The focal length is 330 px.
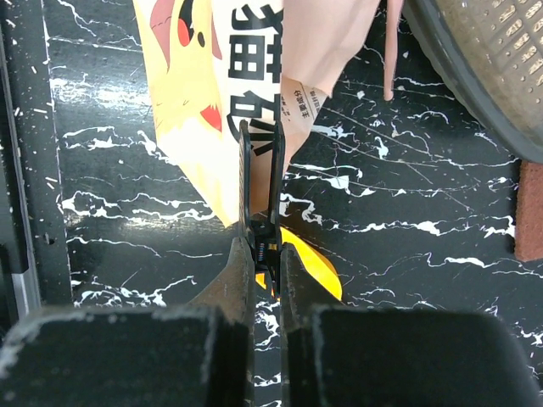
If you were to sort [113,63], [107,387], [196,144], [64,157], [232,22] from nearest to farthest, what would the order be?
1. [107,387]
2. [232,22]
3. [196,144]
4. [113,63]
5. [64,157]

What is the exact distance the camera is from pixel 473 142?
1.029ft

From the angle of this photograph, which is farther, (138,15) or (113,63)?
(113,63)

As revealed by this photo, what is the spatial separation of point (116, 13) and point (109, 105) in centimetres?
7.0

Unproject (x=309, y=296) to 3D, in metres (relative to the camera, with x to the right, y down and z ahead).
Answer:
(0.009, 0.023, 0.086)

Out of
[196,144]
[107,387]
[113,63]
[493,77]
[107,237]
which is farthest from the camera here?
[107,237]

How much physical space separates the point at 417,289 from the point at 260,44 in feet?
1.088

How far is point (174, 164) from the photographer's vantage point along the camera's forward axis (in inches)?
11.74

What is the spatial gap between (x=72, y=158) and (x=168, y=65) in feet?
0.465

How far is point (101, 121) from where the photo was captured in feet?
0.919

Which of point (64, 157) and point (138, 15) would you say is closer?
point (138, 15)

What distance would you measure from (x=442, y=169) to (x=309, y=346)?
12.70 inches

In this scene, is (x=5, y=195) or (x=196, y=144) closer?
(x=196, y=144)

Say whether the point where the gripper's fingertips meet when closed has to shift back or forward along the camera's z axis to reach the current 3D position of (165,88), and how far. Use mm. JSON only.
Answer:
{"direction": "forward", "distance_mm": 64}

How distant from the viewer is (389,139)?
0.306 m

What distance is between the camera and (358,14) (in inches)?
7.03

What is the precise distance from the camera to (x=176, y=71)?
0.205m

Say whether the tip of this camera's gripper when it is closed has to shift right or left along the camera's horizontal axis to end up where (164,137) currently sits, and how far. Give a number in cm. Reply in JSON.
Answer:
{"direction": "left", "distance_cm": 6.3}

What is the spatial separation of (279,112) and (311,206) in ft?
0.651

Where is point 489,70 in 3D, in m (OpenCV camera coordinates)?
(0.138, -0.088, 0.212)

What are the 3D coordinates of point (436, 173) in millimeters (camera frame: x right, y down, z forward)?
(157, -33, 322)

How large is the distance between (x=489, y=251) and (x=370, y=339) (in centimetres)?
39.9

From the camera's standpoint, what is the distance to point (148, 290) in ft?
1.122

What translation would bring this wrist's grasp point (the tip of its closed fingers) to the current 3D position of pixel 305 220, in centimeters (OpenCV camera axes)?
(3.2, -0.6, 17.9)

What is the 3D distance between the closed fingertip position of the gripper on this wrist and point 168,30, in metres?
0.154

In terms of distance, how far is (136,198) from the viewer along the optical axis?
0.306 meters

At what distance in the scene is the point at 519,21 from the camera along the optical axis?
8.00 inches
